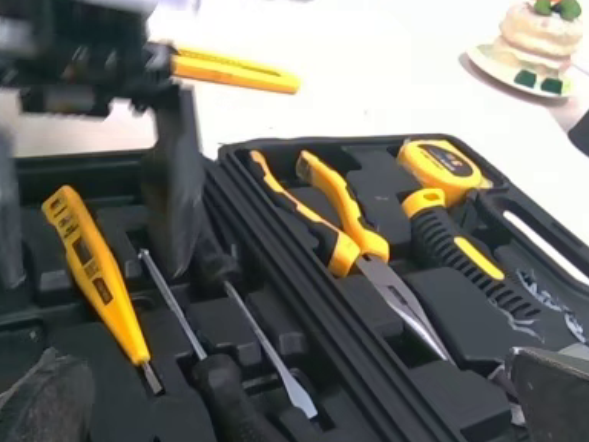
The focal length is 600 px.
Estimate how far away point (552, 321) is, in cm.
28.2
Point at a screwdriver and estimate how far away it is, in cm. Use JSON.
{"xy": [91, 263], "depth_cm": 24.3}
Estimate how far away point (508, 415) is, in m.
0.24
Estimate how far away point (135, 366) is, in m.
0.22
